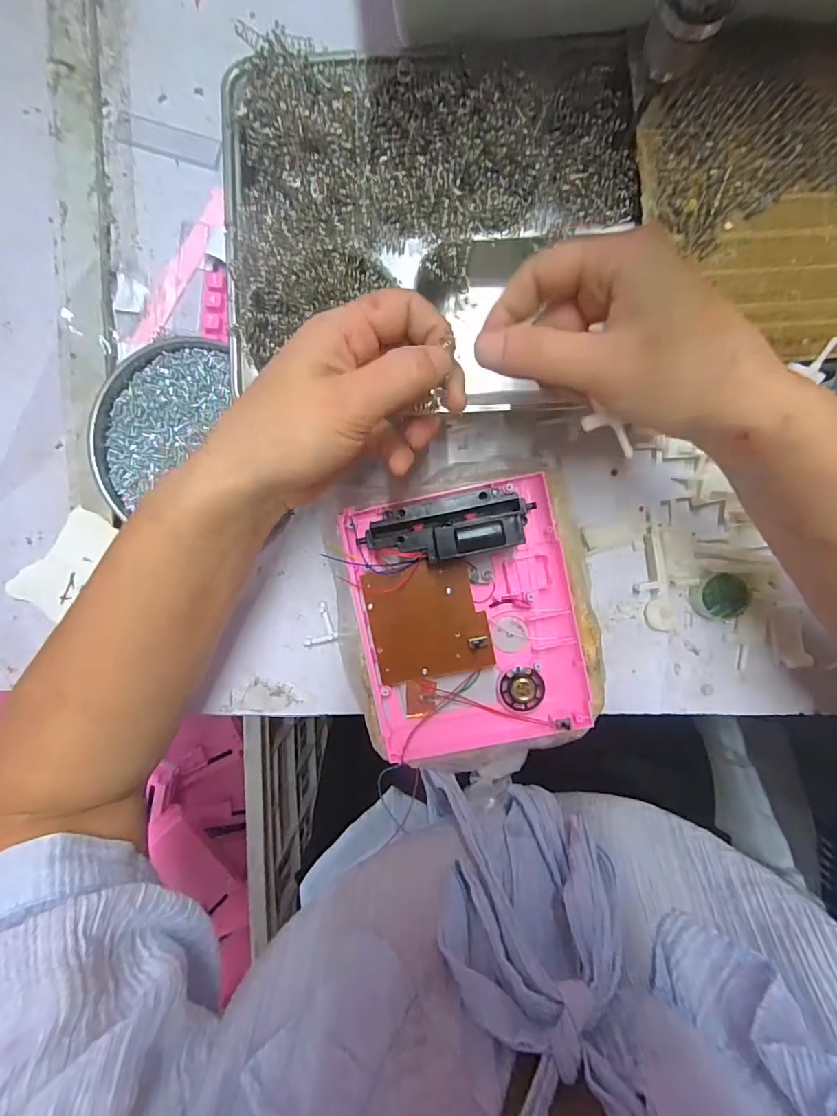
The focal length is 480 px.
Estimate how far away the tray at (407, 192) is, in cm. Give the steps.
Edges: (225, 211), (640, 211)
Physical size ≈ 26.2 cm
Size in pixels = 640 - 225 = 415 px
Distance = focal length × physical size / size in pixels = 480 × 26.2 / 415 = 30.3 cm
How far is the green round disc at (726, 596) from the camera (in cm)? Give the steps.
Edges: (700, 596), (751, 596)
Physical size ≈ 3.5 cm
Size in pixels = 751 - 700 = 51 px
Distance = focal length × physical size / size in pixels = 480 × 3.5 / 51 = 32.9 cm
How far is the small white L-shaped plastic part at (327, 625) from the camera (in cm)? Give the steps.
Edges: (325, 601), (306, 648)
Physical size ≈ 3.6 cm
Size in pixels = √((325 - 306)² + (648 - 601)²) = 51 px
Distance = focal length × physical size / size in pixels = 480 × 3.6 / 51 = 33.9 cm
